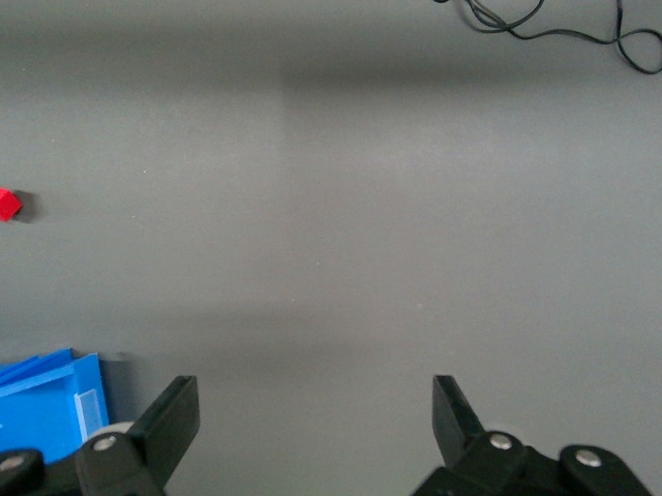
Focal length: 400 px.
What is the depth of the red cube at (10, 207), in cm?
59.3
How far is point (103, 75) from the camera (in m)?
0.596
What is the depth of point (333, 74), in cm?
58.1
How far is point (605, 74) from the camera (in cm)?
56.2
